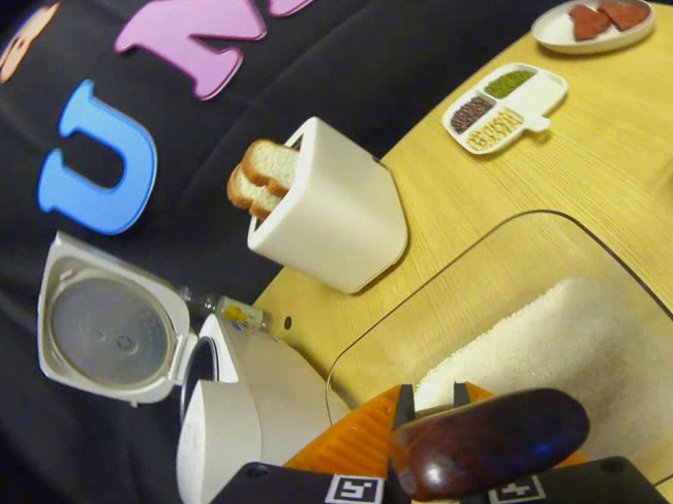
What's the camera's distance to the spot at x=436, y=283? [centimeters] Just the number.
33.0
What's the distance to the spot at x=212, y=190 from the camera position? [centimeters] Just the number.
64.7
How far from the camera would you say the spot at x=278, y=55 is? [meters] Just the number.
0.501
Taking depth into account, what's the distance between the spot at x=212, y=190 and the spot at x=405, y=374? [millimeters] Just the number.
547
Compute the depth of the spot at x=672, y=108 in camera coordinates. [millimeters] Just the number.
157
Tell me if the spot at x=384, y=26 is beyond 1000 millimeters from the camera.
no
